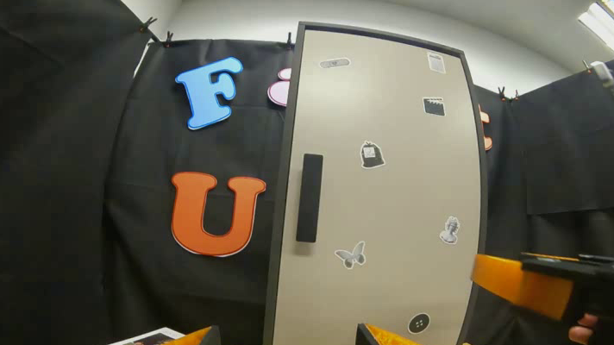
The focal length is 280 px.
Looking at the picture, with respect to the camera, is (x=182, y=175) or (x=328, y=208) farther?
(x=182, y=175)

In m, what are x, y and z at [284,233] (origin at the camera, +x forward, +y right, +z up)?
(0.419, -0.036, -0.107)

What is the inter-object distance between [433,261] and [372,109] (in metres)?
0.318

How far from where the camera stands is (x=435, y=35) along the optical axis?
4.123 ft

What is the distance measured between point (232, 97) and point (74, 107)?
59.9cm

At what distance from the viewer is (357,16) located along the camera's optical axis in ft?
4.090

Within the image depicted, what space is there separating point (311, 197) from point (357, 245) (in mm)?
114

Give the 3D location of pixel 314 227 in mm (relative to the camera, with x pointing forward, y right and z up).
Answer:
(413, 12, -94)

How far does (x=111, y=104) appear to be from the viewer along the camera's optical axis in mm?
799

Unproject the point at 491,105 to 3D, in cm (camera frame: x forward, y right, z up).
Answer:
(117.1, 95.4, 43.2)

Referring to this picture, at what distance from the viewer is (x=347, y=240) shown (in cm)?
41.8

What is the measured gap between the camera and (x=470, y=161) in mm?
462

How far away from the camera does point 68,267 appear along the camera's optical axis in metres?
0.555

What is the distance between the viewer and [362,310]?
1.292 feet

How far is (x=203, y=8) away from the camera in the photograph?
45.72 inches

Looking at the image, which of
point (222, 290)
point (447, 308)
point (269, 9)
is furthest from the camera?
point (269, 9)

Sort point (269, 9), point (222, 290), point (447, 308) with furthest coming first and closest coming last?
point (269, 9) → point (222, 290) → point (447, 308)

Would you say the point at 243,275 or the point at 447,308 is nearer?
the point at 447,308

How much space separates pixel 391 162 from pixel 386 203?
3.07 inches

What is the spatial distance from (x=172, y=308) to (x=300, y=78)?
89.2cm

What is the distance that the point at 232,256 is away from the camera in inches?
33.59

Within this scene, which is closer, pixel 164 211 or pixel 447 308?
pixel 447 308

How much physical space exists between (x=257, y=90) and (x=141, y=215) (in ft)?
2.265
